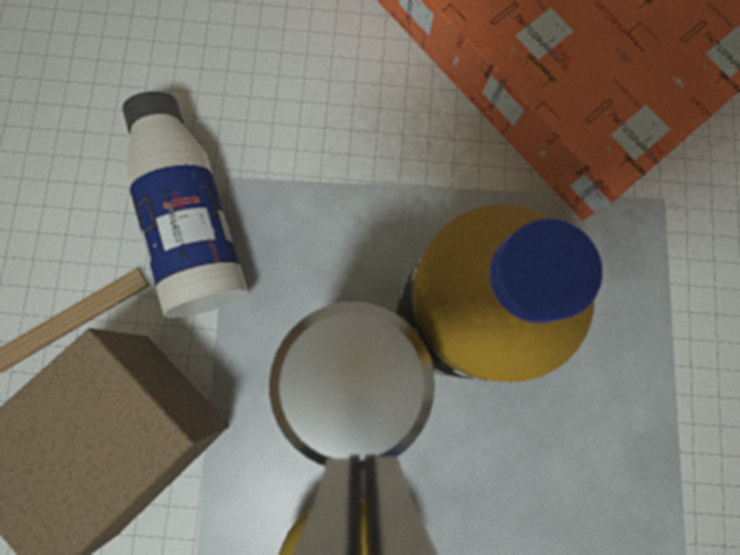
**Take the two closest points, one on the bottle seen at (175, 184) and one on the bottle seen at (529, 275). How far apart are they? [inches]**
3 in

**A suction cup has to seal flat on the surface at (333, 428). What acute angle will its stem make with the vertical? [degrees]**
0°

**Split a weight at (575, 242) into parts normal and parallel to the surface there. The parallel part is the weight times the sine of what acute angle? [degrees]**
0°

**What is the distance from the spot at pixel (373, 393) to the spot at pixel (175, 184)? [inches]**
7 in

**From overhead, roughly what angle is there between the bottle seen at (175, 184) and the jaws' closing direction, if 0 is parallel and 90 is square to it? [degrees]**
73°

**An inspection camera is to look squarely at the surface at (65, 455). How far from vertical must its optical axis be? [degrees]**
0°

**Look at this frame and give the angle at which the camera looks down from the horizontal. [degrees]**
80°

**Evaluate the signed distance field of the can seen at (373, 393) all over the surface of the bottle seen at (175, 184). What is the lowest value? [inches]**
2 in

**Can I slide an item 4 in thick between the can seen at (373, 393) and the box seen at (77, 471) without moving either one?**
no

